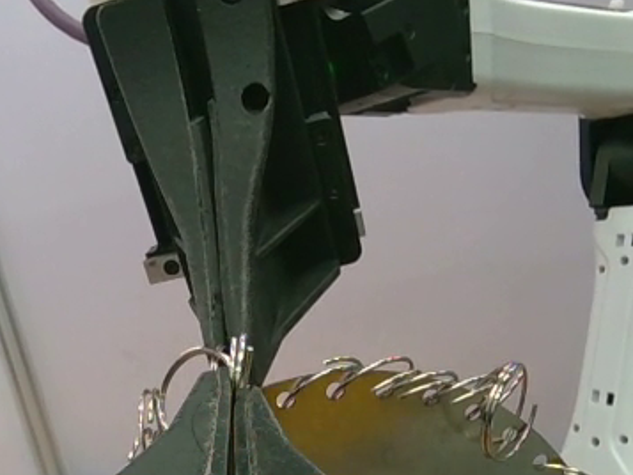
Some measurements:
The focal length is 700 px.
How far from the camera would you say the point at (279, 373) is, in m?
0.87 m
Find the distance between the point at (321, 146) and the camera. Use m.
0.23 m
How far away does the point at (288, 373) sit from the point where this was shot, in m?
0.87 m
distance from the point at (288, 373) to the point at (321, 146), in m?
0.67 m
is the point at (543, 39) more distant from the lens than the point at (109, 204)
nope
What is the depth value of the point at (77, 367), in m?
0.97 m
